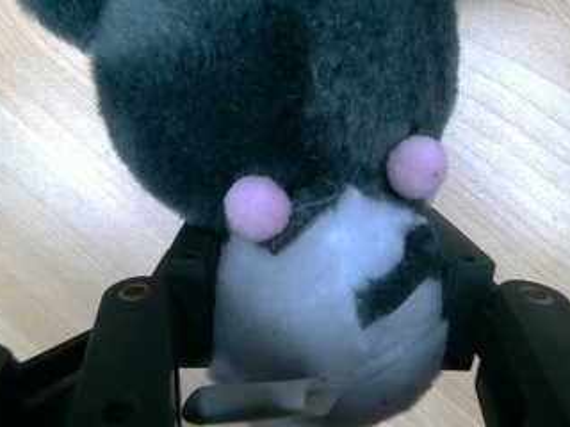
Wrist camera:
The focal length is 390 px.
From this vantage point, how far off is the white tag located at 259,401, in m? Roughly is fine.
Around 0.07 m
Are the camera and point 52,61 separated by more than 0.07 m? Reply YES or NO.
YES
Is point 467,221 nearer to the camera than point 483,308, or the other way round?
Point 483,308
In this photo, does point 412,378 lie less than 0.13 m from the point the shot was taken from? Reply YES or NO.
YES
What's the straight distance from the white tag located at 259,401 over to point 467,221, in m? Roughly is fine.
Around 0.13 m
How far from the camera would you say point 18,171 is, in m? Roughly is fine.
Around 0.17 m
